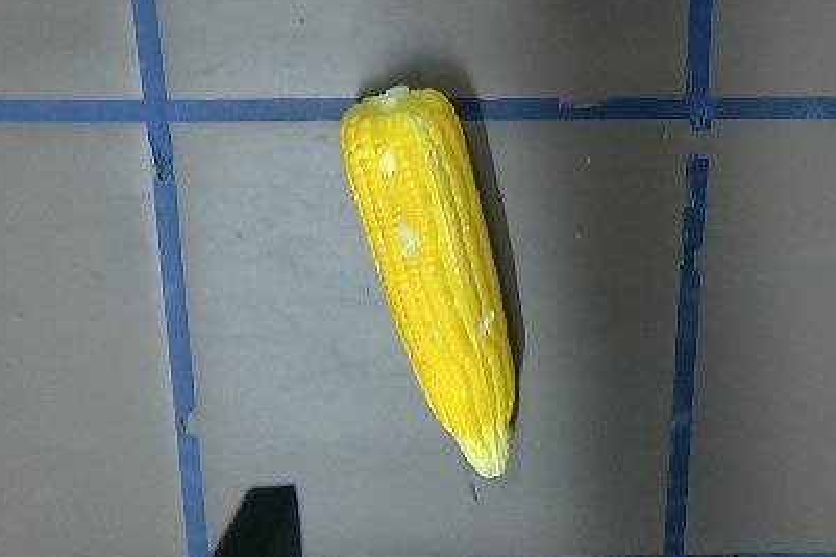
fingertip-to-corn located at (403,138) displacement = 5.7 cm to the left / 4.0 cm up / 22.2 cm forward
